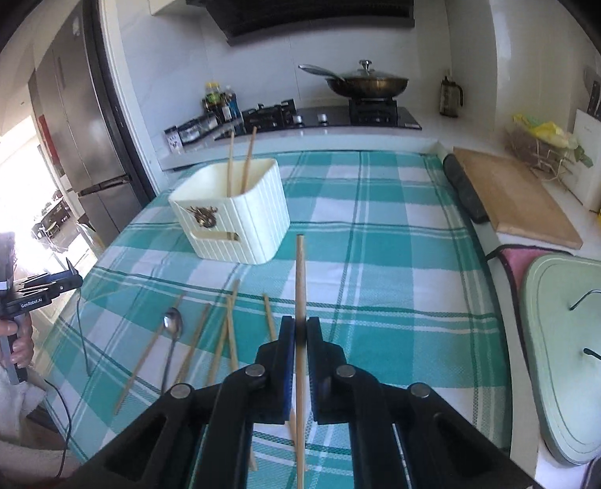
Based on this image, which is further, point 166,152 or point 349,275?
point 166,152

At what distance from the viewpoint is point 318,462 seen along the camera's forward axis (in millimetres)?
161

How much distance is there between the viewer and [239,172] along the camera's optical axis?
1.354 feet

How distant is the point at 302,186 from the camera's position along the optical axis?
1.790 ft

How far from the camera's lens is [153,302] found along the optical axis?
1.144 ft

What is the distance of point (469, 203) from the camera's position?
13.63 inches

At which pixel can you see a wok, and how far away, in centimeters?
(365, 84), 66.5 centimeters

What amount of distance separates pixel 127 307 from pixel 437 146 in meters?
0.836

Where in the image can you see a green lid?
[570, 352]

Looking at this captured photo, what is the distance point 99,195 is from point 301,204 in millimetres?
1323

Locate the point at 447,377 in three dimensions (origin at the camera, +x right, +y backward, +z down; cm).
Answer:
(16.1, -19.8, 14.2)

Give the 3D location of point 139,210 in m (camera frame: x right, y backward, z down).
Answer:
(-0.808, -1.014, -0.181)

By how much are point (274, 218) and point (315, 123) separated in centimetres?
54.8

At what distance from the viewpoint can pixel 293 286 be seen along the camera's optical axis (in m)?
0.337

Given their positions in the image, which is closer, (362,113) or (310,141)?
(310,141)

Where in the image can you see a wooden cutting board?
[515, 199]

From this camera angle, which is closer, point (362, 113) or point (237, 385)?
point (237, 385)

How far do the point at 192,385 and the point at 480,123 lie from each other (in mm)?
1079

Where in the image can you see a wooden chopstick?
(300, 277)

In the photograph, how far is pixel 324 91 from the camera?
3.443 feet

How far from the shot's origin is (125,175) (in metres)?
0.877
